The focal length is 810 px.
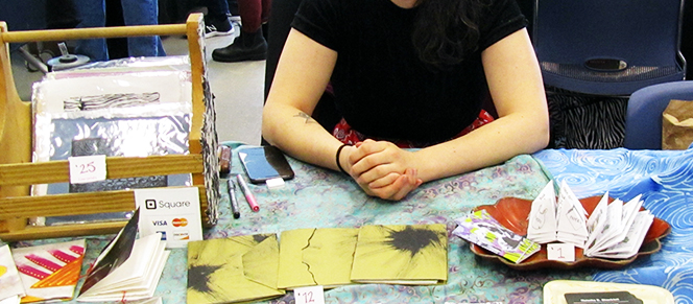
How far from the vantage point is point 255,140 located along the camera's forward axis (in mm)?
3555

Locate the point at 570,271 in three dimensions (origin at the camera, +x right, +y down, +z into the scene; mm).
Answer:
(335, 179, 1199)

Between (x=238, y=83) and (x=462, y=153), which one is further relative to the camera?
(x=238, y=83)

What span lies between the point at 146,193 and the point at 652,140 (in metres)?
1.24

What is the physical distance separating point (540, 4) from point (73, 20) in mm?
2287

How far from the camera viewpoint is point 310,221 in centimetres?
139

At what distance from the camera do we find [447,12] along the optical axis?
1.69 metres

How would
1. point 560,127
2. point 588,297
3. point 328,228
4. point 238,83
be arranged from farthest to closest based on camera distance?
point 238,83
point 560,127
point 328,228
point 588,297

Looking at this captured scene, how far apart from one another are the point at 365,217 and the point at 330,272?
0.58ft

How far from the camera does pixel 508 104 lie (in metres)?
1.66

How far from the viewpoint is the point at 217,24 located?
520 cm

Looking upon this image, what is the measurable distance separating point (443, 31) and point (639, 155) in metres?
0.48

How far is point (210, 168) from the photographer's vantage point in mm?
1377

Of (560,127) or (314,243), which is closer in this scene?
(314,243)

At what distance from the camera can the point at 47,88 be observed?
1.47 m

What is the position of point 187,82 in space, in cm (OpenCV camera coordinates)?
(-28, -12, 146)

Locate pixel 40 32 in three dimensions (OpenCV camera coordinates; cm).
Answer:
(-49, -19, 137)

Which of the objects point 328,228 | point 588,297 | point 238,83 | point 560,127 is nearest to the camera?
point 588,297

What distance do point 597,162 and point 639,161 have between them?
0.08 m

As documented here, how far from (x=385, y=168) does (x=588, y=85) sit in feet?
5.23

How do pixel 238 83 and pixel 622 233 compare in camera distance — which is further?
pixel 238 83

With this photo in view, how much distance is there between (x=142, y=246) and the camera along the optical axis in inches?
51.4

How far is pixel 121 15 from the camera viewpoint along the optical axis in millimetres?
4488
